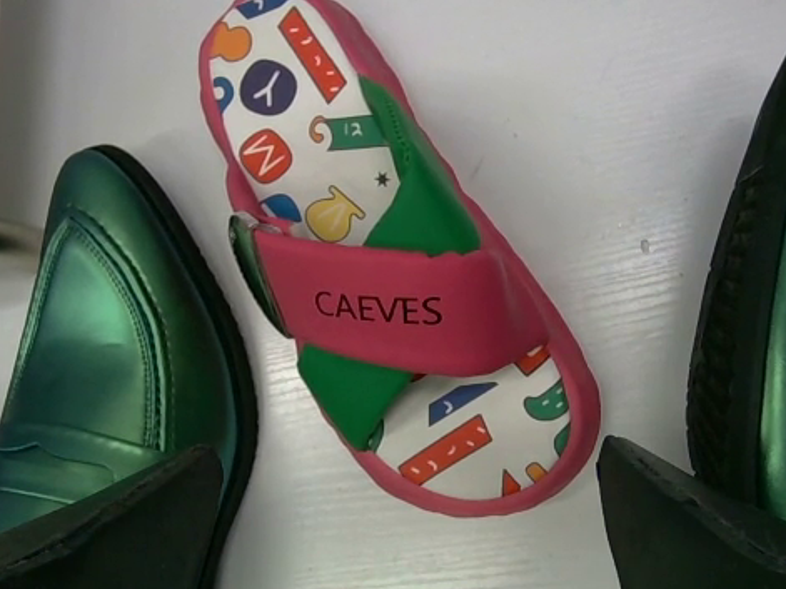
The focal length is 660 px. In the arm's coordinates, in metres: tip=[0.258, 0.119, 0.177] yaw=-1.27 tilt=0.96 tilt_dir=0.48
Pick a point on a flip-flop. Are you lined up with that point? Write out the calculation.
Flip-flop: pixel (439, 359)
Where the gripper would land if it went straight down: (490, 437)
Gap right in the image ≈ -0.009 m
Gap up in the image ≈ 0.028 m
Image right, in the arm's axes = (cos(yaw), sin(yaw)) = (cos(-1.27), sin(-1.27)) = (0.296, -0.955)
Image up, in the arm's axes = (-sin(yaw), cos(yaw)) = (0.955, 0.296)
Move = gap right × image right + gap up × image up = -0.009 × (0.296, -0.955) + 0.028 × (0.955, 0.296) = (0.024, 0.017) m
Goal = tip + move = (0.258, 0.119) + (0.024, 0.017) = (0.282, 0.136) m
Distance to move = √(0.024² + 0.017²) = 0.029 m
Lined up (within 0.02 m)? 0.029 ≥ 0.02, so no
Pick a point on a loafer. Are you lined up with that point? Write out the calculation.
Loafer: pixel (132, 376)
Where the gripper would land if it went straight down: (490, 437)
Gap right in the image ≈ -0.152 m
Gap up in the image ≈ 0.027 m
Image right, in the arm's axes = (cos(yaw), sin(yaw)) = (cos(-1.27), sin(-1.27)) = (0.296, -0.955)
Image up, in the arm's axes = (-sin(yaw), cos(yaw)) = (0.955, 0.296)
Move = gap right × image right + gap up × image up = -0.152 × (0.296, -0.955) + 0.027 × (0.955, 0.296) = (-0.019, 0.153) m
Goal = tip + move = (0.258, 0.119) + (-0.019, 0.153) = (0.239, 0.272) m
Distance to move = √((-0.019)² + 0.153²) = 0.154 m
Lined up (within 0.02 m)? 0.154 ≥ 0.02, so no
